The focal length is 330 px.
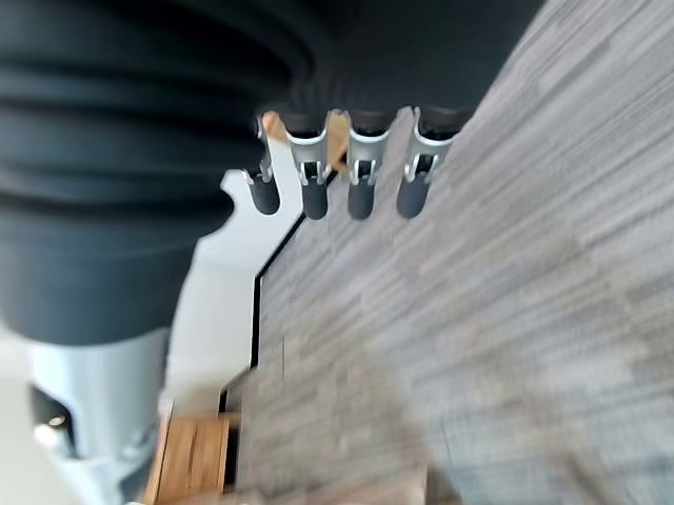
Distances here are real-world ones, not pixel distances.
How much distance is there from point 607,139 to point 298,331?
45.41 inches

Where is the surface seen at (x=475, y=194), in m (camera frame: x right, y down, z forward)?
(0.396, -0.191, 0.855)

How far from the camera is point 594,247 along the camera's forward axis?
0.615 meters

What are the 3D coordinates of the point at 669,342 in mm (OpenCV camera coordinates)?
(536, 114, 505)

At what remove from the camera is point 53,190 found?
5.4 centimetres

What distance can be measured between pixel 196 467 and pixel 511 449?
4.614 ft

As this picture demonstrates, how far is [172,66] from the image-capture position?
48 mm

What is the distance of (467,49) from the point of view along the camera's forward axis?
6.9cm

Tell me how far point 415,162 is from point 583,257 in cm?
67.6

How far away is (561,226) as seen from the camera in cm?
66.8

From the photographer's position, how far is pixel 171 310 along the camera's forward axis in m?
0.094

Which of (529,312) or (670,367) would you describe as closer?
(670,367)

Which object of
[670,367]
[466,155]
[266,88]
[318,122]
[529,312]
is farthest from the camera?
[466,155]

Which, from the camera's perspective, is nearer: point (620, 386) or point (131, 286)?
point (131, 286)

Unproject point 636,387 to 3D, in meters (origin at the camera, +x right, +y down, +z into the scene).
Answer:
(0.502, 0.190, 0.525)

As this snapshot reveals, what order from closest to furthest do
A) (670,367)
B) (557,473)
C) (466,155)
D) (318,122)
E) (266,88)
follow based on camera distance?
(266,88) → (318,122) → (670,367) → (557,473) → (466,155)

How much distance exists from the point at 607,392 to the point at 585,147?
46.6 cm

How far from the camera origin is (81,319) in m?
0.080

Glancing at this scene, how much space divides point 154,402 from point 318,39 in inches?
4.75

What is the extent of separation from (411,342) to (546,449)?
0.370 m

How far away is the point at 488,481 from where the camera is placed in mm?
674

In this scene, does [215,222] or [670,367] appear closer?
[215,222]

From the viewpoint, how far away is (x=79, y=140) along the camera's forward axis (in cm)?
5.0
